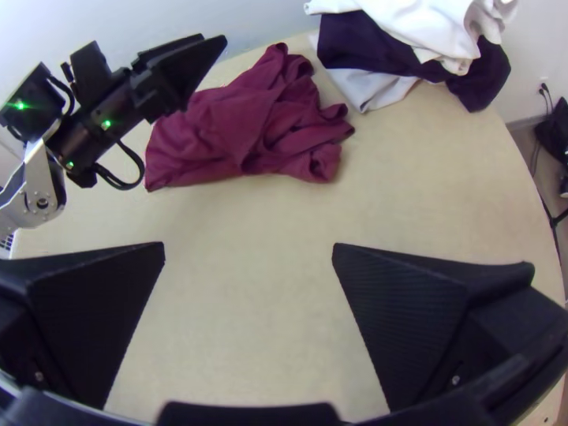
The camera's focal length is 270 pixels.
The distance between the lens and the point at x=293, y=144 is 336 mm.
In the real scene, the point at x=84, y=156 and the point at x=293, y=144 are separated by 246 mm, point to point.
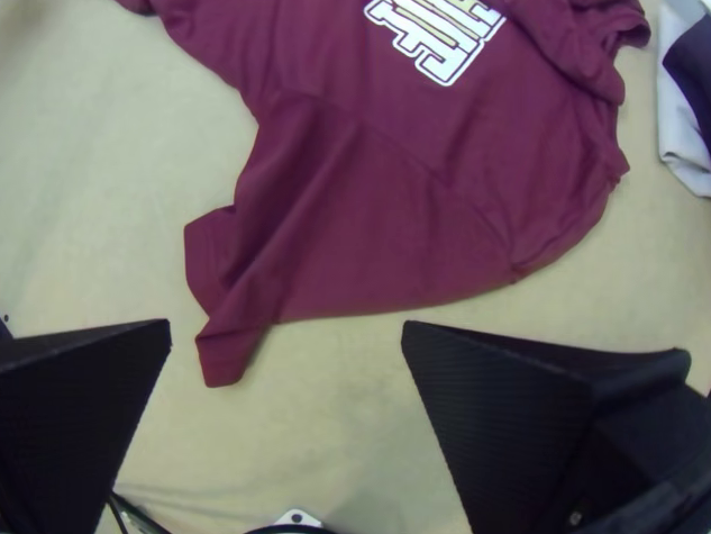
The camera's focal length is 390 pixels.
The distance between the lens and the point at x=356, y=91 is 253 mm.
In the real scene, the point at x=85, y=100 and the point at x=309, y=434 are separated by 330 mm, point to point.
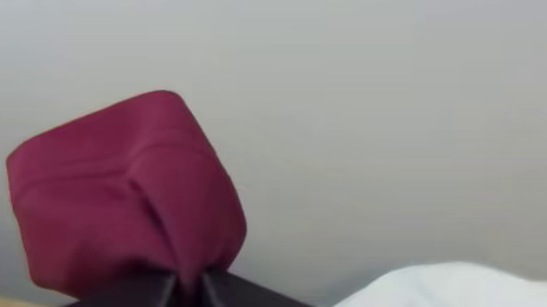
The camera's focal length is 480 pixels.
The distance between the lens and the point at x=113, y=296 is 75 mm.
In the real scene, the point at x=375, y=129 and the point at x=478, y=58 are separated by 180 mm, point to point.
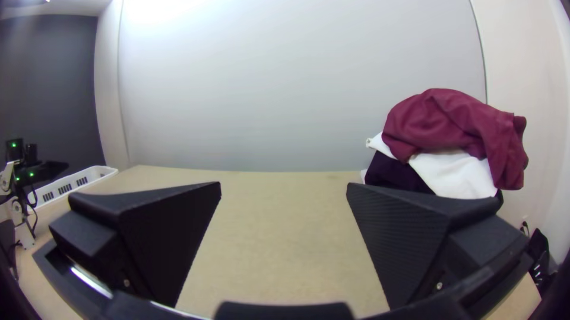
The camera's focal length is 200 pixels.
The distance between the lens and the point at x=225, y=106 is 754 mm.
In the real scene, the point at x=417, y=99 and the point at x=394, y=209 are separated by 342 mm, point to point.
